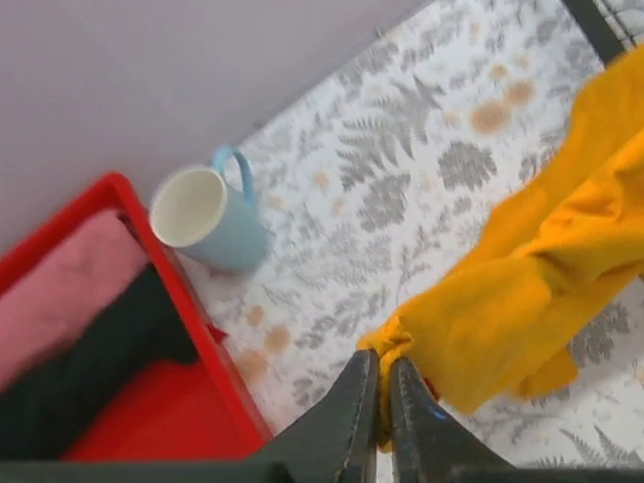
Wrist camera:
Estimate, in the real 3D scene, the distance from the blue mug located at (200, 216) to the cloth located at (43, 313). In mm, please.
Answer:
204
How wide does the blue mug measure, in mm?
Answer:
104
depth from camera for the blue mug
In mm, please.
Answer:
569
